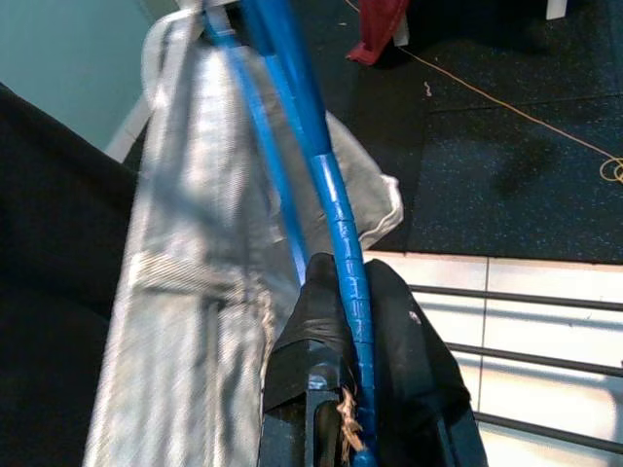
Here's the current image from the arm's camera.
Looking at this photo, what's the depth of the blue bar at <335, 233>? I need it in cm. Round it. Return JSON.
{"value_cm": 8}
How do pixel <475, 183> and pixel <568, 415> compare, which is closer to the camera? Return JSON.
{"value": "pixel <568, 415>"}
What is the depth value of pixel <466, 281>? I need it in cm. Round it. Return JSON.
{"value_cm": 87}
